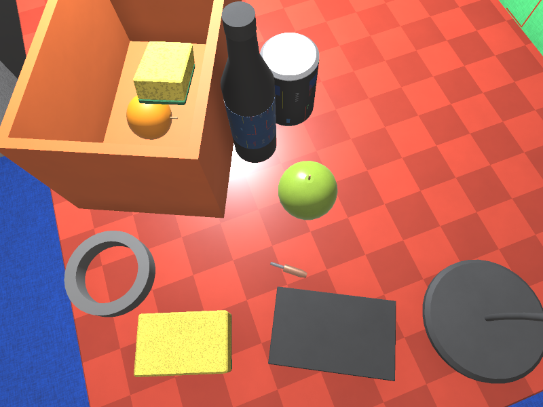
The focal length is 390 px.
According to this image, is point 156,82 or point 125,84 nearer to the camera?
point 156,82

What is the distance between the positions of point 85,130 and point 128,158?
188mm

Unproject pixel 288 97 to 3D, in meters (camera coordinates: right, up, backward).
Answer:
(0.021, 0.136, -0.504)

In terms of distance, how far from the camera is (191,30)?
23.69 inches

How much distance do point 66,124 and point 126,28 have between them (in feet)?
0.73

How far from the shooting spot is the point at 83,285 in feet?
1.61

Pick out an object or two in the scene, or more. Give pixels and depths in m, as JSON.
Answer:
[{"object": "box", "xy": [334, 333], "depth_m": 0.438}, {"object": "sponge", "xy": [184, 343], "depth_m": 0.430}, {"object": "can", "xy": [292, 75], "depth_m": 0.470}, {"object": "bottle", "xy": [248, 86], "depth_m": 0.407}]

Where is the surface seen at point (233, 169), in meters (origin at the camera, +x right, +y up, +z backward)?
(-0.054, 0.047, -0.549)

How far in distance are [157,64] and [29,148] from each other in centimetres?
20.0

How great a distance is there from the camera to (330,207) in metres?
0.48

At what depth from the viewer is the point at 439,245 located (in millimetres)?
502

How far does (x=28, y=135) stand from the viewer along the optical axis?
409mm

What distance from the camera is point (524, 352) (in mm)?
438

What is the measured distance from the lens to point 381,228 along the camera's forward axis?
0.51m

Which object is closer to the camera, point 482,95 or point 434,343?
point 434,343

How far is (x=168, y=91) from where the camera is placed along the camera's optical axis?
1.623 ft

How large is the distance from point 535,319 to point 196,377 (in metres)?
0.36

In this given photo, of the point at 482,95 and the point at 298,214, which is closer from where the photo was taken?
the point at 298,214
